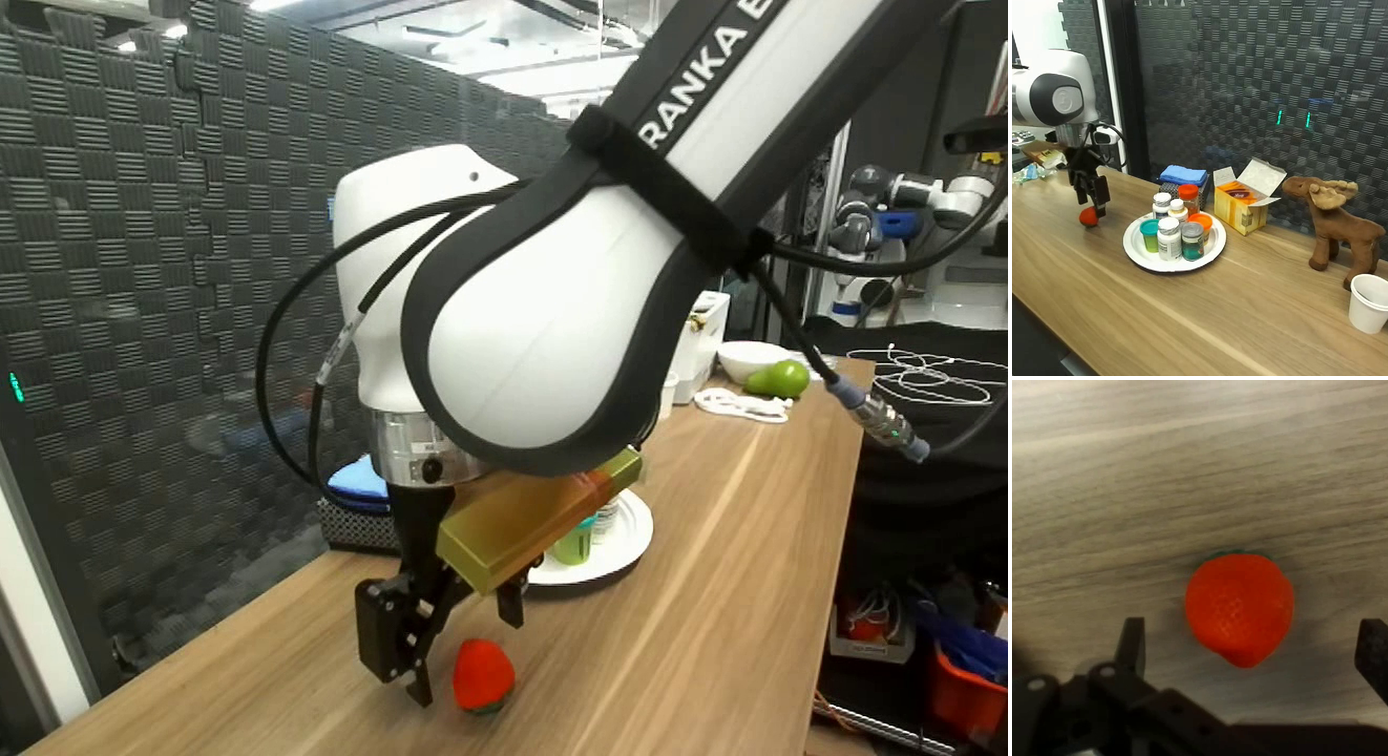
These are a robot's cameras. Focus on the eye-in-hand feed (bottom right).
The real width of the tapered red strawberry located at column 1238, row 604 is roughly 4 cm.
The tapered red strawberry located at column 1238, row 604 lies at roughly 15 cm from the camera.
